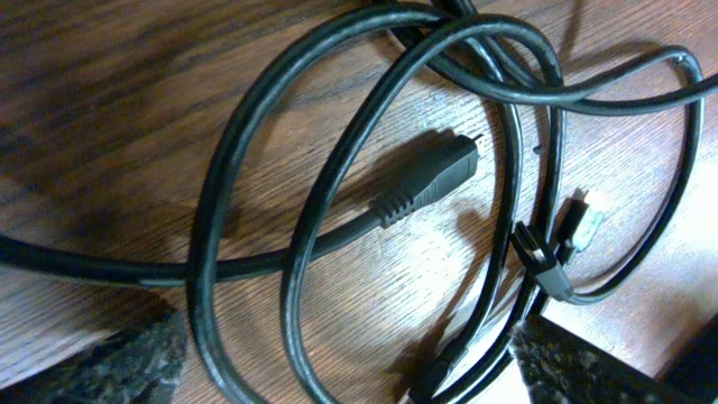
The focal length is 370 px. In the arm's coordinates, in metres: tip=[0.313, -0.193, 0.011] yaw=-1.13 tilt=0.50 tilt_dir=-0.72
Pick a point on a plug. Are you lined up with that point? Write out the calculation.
Plug: pixel (442, 167)
Spot straight below the gripper: (321, 287)
Offset right in the image ≈ 0.038 m
Offset up in the image ≈ 0.038 m
Image right, in the arm's axes = (cos(yaw), sin(yaw)) = (cos(-1.13), sin(-1.13)) = (0.427, -0.904)
Image up, in the arm's axes = (-sin(yaw), cos(yaw)) = (0.904, 0.427)
Move = offset right · image right + offset up · image up = 0.038 · (0.427, -0.904) + 0.038 · (0.904, 0.427) = (0.051, -0.018) m
Target = tip + move = (0.313, -0.193) + (0.051, -0.018) = (0.364, -0.211) m
Distance to move = √(0.051² + (-0.018)²) = 0.054 m
Lined up (within 0.02 m)? 0.054 ≥ 0.02, so no
